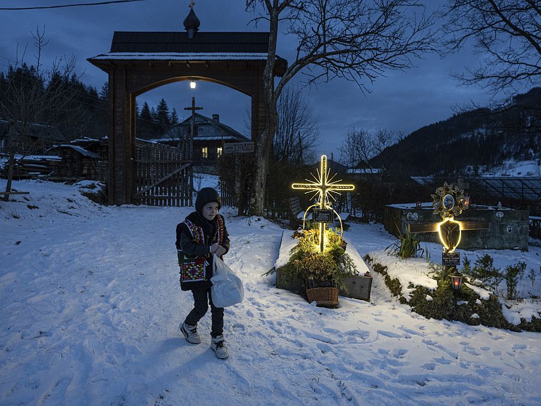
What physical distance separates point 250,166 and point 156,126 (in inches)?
2418

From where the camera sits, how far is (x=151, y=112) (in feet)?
252

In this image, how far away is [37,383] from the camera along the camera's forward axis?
2776 mm

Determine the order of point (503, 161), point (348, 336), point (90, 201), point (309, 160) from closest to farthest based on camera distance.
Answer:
point (348, 336) → point (90, 201) → point (309, 160) → point (503, 161)

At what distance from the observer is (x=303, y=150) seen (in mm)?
23024

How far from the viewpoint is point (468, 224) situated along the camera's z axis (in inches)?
207

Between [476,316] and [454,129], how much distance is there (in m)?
85.2

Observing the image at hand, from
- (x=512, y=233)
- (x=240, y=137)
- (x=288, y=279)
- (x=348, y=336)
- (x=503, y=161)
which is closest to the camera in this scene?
(x=348, y=336)

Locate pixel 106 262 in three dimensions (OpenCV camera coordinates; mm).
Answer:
(-2970, 1082, 6465)

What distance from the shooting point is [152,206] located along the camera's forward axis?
14.2 meters

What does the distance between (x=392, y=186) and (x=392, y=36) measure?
6840 mm

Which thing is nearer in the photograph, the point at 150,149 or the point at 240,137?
the point at 150,149

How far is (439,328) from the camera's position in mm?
4199

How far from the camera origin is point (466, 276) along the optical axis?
200 inches

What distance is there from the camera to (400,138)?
1220 inches

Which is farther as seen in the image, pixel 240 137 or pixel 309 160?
pixel 240 137

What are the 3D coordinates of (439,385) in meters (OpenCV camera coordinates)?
(1.47, 1.58, 2.88)

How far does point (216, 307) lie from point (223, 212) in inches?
403

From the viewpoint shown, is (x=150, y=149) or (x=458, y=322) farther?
(x=150, y=149)

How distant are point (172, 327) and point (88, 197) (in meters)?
12.2

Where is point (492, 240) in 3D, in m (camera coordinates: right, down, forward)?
(7.10, 1.19, 10.54)

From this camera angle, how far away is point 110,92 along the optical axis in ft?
45.0

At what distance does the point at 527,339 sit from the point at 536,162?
247 ft
